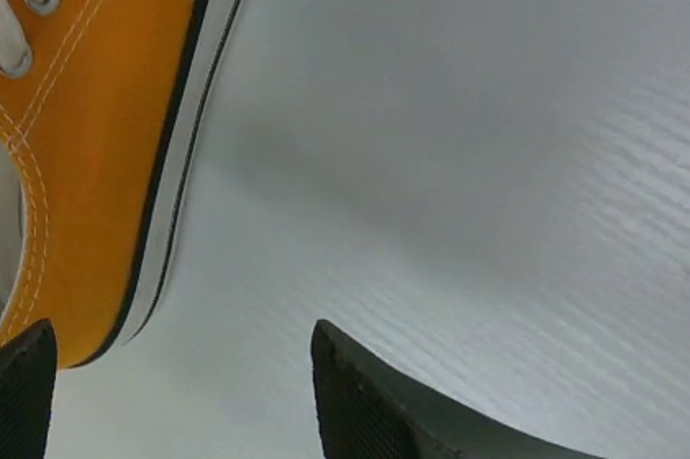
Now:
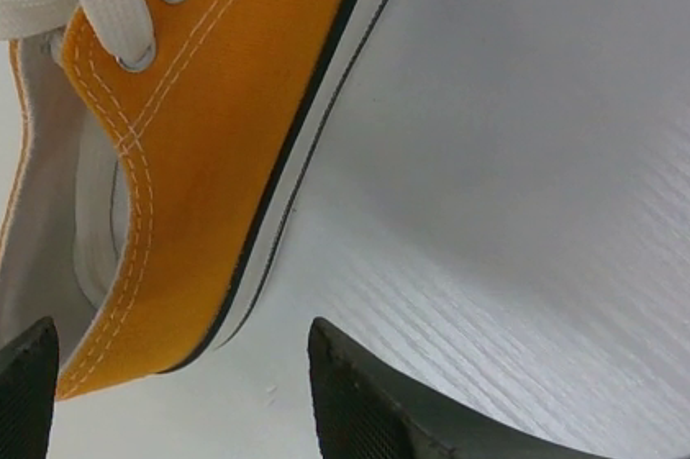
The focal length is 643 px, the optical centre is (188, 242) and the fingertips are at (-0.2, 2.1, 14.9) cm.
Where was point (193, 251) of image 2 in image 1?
[90, 241]
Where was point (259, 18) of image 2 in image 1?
[123, 25]
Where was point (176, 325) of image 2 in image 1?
[84, 314]
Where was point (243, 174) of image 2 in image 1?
[127, 166]
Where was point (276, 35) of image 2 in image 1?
[139, 39]
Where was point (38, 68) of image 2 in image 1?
out of view
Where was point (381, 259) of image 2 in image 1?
[285, 249]
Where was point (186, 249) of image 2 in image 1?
[82, 239]
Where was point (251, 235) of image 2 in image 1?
[144, 224]
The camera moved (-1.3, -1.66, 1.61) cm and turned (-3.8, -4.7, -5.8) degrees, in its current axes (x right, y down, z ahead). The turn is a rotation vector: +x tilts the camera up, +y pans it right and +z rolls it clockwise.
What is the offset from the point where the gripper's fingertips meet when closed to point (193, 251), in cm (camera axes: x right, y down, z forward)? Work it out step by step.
Same point in image 1: (90, 241)
Lens distortion: small
Corrected for the turn = (90, 241) rotated by (3.8, 4.7, 5.8) degrees = (146, 191)
Disparity in y = 191 - 251 = -60 px
Pixels from centre = 191 - 242 = -51 px
Depth = (focal length * move down - pixels from centre * move ahead) / disparity = (643 * (-1.66) - (-51) * 1.61) / (-60) = (-1067.38 - (-82.11)) / (-60) = -985.27 / (-60) = 16.4 cm
Right of the camera = (x - centre x) * depth / focal length = (193 - 188) * 16.4 / 643 = 0.1 cm
Down from the camera = (y - centre y) * depth / focal length = (251 - 242) * 16.4 / 643 = 0.2 cm
From the fingertips = (right, down, depth) - fingertips = (0.1, 0.2, 16.4) - (-0.2, 2.1, 14.9) = (0.3, -1.9, 1.5) cm
Between the fingers? no
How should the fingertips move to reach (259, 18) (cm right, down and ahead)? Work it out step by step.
Same point in image 1: (123, 25)
Lens distortion: small
Corrected for the turn = (123, 25) rotated by (3.8, 4.7, 5.8) degrees = (200, -26)
Disparity in x = 200 - 259 = -59 px
Pixels from centre = 200 - 188 = 12 px
Depth = (focal length * move right - pixels from centre * move ahead) / disparity = (643 * (-1.3) - 12 * 1.61) / (-59) = (-835.9 - 19.32) / (-59) = -855.22 / (-59) = 14.5 cm
Right of the camera = (x - centre x) * depth / focal length = (259 - 188) * 14.5 / 643 = 1.6 cm
Down from the camera = (y - centre y) * depth / focal length = (18 - 242) * 14.5 / 643 = -5.1 cm
From the fingertips = (right, down, depth) - fingertips = (1.6, -5.1, 14.5) - (-0.2, 2.1, 14.9) = (1.8, -7.2, -0.4) cm
Between the fingers? no
